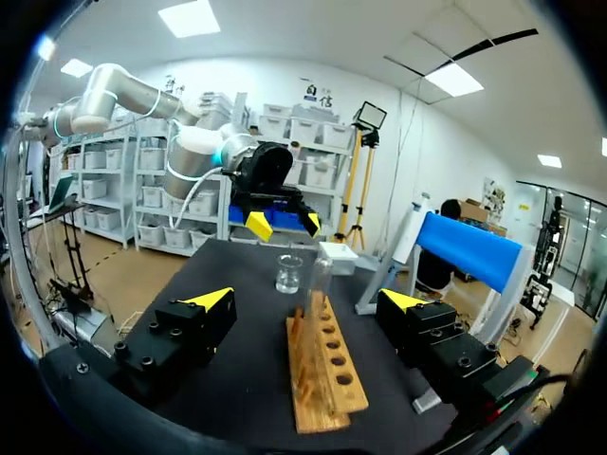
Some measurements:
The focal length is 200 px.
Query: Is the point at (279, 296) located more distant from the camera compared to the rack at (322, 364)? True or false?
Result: true
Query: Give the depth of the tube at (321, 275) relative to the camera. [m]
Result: 0.19 m
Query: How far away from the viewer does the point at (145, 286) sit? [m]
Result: 1.27 m
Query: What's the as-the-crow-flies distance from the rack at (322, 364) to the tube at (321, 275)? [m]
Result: 0.12 m
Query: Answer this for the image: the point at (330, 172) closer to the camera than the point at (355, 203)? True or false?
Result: true
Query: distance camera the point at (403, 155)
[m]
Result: 2.48 m
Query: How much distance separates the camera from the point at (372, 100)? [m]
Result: 2.25 m
